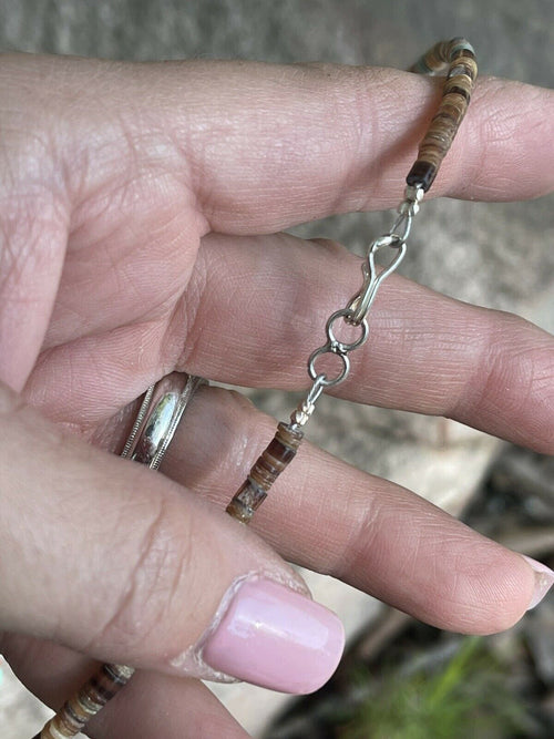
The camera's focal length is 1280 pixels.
Looking at this picture, how long is the silver hook clasp? In millimeters, please. Format: JSON
Answer: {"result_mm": 14}
For my lab report, what is the width of the silver ring seen at 160,418? In millimeters, please. Format: JSON
Answer: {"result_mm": 6}
distance from the silver hook clasp seen at 373,276 to the silver ring seen at 160,418? In millimeters, please. Format: JSON
Answer: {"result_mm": 41}
